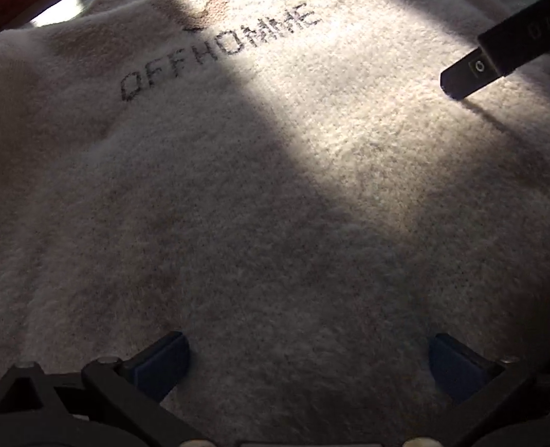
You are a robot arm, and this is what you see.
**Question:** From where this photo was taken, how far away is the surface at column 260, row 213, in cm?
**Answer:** 17.1 cm

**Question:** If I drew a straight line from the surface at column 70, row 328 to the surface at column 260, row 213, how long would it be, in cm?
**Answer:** 10.6 cm

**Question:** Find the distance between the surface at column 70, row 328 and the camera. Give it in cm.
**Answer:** 15.8 cm

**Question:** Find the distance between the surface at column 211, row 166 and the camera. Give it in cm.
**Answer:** 19.1 cm

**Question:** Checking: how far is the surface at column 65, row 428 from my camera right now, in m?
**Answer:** 0.059 m

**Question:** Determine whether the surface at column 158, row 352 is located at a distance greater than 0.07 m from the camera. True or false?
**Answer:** True

